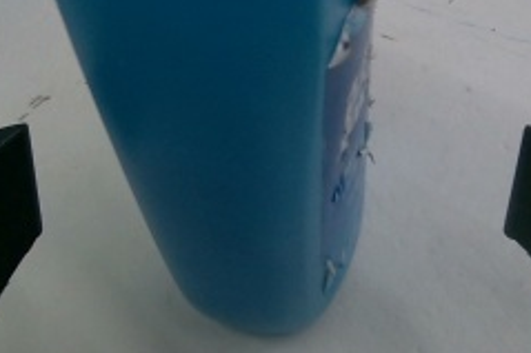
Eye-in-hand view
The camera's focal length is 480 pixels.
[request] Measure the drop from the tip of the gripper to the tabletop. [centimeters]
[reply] approx. 4.7 cm
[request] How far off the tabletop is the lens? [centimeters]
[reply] approx. 13.4 cm
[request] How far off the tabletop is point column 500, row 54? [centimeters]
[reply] approx. 0.0 cm
